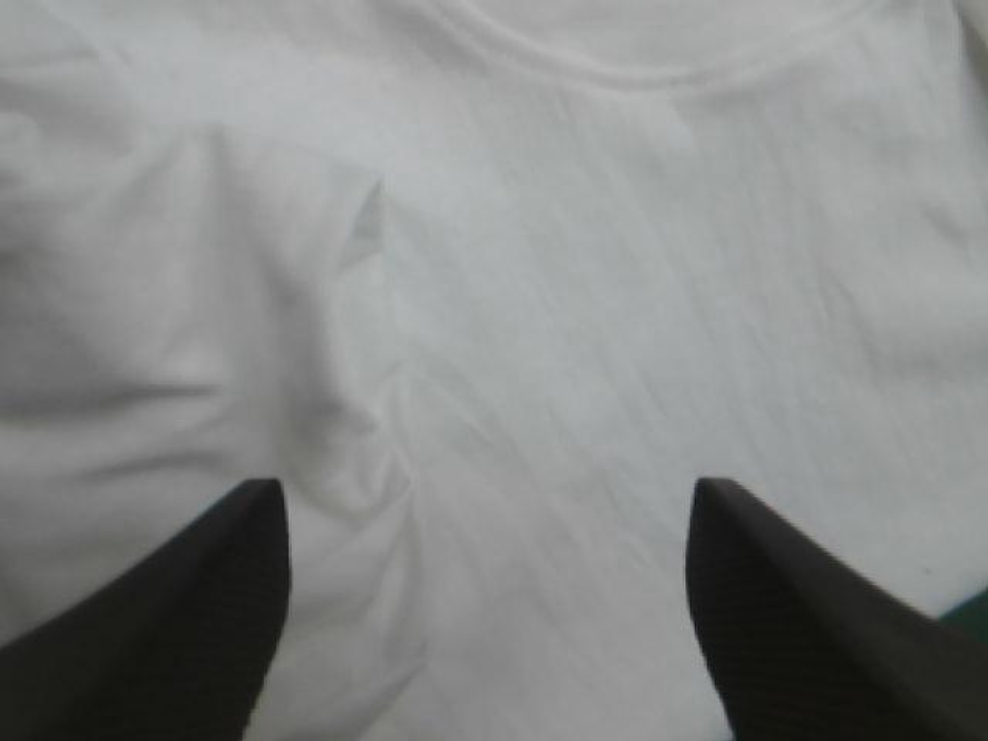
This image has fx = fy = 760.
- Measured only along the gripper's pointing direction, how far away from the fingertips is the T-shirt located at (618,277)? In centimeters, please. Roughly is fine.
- 8cm
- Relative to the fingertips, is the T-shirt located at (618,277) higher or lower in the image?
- higher
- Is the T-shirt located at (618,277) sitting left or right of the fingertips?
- right
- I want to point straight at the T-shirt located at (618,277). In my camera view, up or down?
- up
